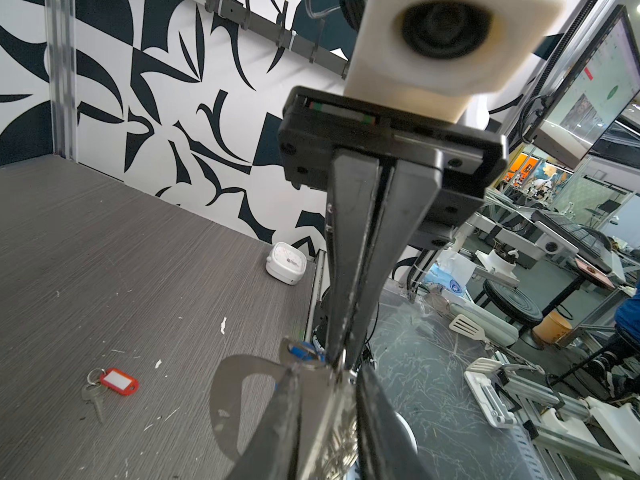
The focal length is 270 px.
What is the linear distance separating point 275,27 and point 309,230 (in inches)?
18.21

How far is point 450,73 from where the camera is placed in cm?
6.2

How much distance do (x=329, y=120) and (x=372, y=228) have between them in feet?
0.15

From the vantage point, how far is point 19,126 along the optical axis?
0.62 m

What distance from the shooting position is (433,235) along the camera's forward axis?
0.15m

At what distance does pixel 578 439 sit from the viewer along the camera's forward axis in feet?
1.89

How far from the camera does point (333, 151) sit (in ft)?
0.37

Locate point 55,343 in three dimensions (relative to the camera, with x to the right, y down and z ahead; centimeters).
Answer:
(-35.5, 13.0, 37.5)

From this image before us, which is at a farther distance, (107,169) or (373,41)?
(107,169)

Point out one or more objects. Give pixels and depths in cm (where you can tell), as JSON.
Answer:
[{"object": "blue key", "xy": [303, 353]}, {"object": "red key", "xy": [118, 381], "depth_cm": 36.7}]

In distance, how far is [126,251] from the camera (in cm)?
53.9

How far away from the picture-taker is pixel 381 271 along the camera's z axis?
104 millimetres

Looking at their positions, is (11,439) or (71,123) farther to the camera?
(71,123)

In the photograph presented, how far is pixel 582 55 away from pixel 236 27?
65.7 cm

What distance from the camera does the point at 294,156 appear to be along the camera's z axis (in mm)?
127

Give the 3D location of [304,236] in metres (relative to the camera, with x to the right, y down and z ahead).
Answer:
(-0.044, -0.012, 0.797)

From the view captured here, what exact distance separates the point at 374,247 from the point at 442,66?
60mm

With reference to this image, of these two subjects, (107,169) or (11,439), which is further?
(107,169)
